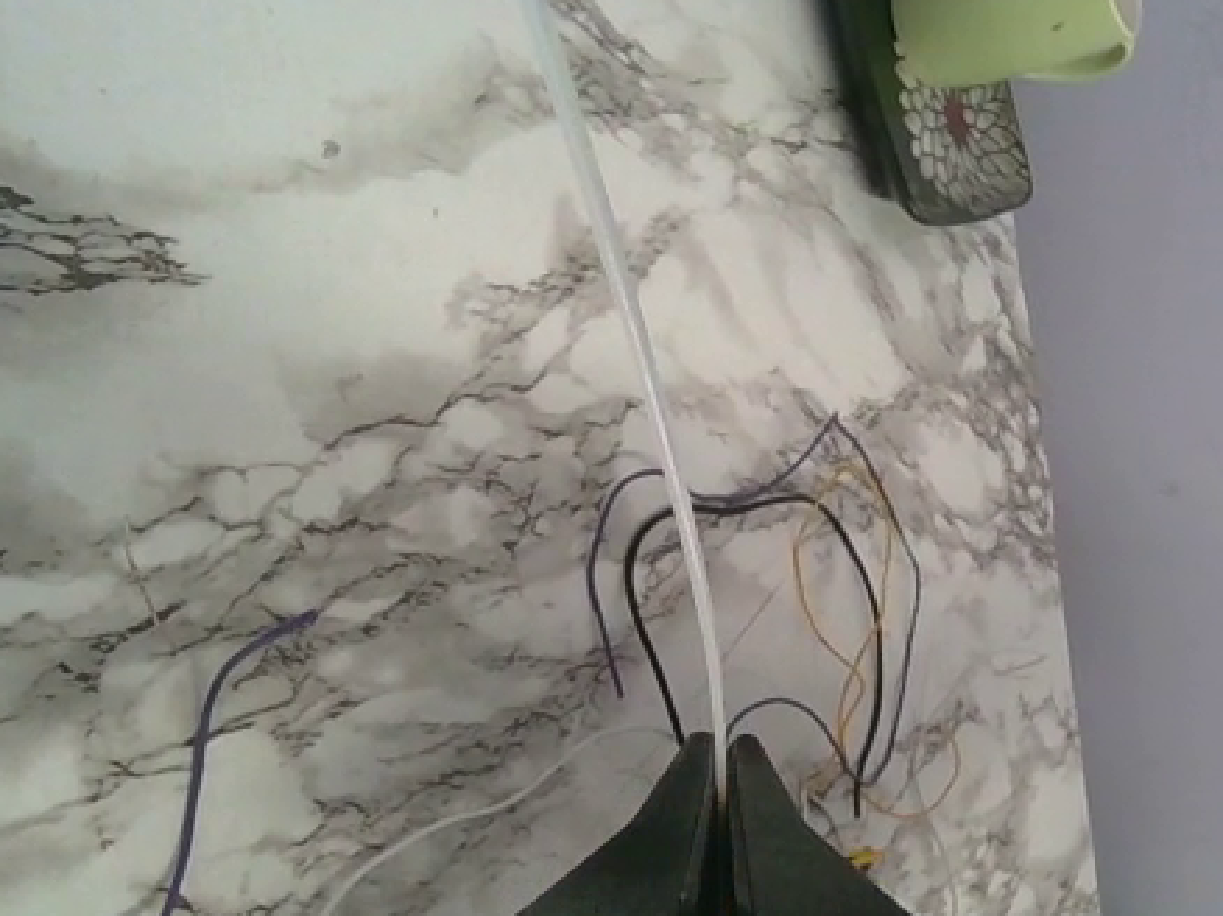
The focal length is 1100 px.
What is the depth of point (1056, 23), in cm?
50.5
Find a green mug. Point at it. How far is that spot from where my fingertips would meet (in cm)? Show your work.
Where the fingertips would meet: pixel (690, 747), depth ≈ 15.0 cm
Green mug: pixel (989, 12), depth ≈ 51.3 cm
Ahead = object depth − fingertip depth = 51.3 − 15.0 = 36.3 cm
Right of the fingertips ≈ 12.6 cm
Down from the fingertips ≈ -30.3 cm
Straight-line distance = √(ahead² + right² + down²) = √(36.3² + 12.6² + (-30.3)²) = 48.9 cm
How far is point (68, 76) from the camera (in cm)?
22.3
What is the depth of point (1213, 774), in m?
0.749
